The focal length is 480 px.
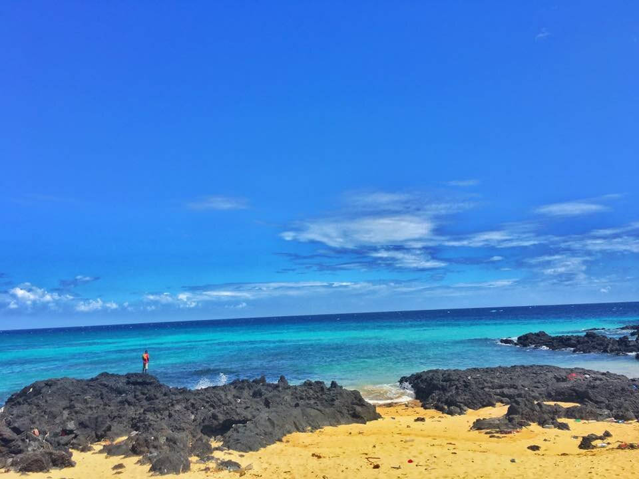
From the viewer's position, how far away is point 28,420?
15.4 meters

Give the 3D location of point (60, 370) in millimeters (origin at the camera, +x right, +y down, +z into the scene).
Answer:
(-21104, 10728, 39469)

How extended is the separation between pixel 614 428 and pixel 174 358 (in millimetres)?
39159

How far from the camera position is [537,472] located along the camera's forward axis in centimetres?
1134

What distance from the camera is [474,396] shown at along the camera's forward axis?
19.7 meters

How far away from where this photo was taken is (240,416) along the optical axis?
600 inches

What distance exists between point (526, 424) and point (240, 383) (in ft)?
41.8

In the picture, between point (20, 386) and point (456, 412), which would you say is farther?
point (20, 386)

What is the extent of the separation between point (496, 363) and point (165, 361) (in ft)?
92.3

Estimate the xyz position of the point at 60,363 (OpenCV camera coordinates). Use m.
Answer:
(-24.56, 11.79, 45.94)

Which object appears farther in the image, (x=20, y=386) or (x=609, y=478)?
(x=20, y=386)

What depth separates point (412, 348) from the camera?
4528cm

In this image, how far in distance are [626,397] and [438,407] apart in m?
7.04

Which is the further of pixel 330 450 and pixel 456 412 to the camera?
pixel 456 412

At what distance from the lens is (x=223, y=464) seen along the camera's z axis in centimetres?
1245

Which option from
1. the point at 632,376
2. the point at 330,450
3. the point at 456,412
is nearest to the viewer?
the point at 330,450

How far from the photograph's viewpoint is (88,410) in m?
18.0

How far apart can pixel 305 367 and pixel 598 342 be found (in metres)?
26.9

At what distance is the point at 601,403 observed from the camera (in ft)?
60.0

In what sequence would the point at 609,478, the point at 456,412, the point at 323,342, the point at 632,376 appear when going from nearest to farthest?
the point at 609,478, the point at 456,412, the point at 632,376, the point at 323,342

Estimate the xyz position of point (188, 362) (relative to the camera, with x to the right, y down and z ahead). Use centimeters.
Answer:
(-1117, 1049, 4131)

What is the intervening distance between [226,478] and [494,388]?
1378cm

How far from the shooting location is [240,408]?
16703mm
